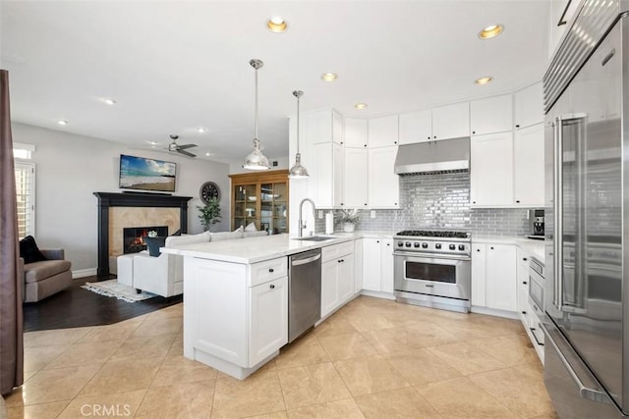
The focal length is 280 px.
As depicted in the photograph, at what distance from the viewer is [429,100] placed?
3652mm

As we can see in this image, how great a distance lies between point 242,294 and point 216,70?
2271 mm

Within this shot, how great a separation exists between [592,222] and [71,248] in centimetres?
706

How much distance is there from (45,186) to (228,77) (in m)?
4.38

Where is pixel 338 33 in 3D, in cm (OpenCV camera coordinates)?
(20, -144, 227)

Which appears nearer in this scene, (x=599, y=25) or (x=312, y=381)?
(x=599, y=25)

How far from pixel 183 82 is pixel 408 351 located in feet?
12.0

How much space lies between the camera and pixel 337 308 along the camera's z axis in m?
3.49

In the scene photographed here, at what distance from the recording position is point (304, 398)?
1.90m

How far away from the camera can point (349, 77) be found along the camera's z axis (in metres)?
3.00

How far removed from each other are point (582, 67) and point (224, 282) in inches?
92.4

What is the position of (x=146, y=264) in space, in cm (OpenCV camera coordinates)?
(-242, 80, 403)

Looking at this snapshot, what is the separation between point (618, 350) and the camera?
0.89 meters

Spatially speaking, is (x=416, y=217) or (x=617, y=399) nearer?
(x=617, y=399)

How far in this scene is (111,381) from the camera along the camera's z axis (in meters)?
2.08

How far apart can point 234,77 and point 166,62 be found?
2.12 ft

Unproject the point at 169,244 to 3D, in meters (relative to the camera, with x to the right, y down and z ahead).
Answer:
(-1.79, 0.44, 3.43)

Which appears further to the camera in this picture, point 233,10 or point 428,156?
point 428,156

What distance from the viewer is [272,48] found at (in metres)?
2.46

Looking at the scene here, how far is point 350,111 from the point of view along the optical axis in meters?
4.04

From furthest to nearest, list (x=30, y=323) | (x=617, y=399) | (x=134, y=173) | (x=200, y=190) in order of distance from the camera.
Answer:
(x=200, y=190)
(x=134, y=173)
(x=30, y=323)
(x=617, y=399)

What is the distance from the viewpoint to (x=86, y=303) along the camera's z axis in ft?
12.5

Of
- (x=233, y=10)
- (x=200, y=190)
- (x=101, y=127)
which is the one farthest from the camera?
(x=200, y=190)
